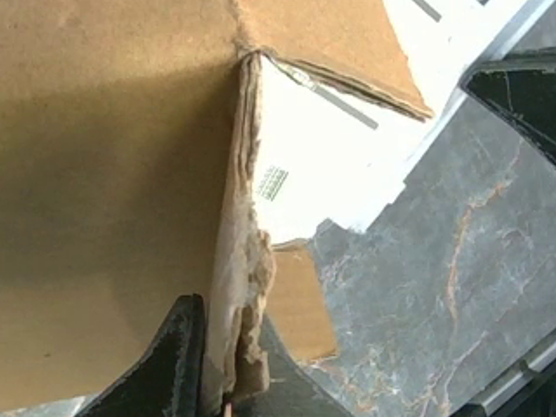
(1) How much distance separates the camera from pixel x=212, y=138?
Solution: about 11.6 cm
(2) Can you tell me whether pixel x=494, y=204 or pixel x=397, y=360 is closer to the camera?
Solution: pixel x=397, y=360
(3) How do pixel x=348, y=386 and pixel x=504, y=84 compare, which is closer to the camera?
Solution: pixel x=504, y=84
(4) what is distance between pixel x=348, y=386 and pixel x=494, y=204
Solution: about 18.9 cm
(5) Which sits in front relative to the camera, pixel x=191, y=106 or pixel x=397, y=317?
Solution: pixel x=191, y=106
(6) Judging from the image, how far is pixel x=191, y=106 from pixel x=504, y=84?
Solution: about 23.0 cm
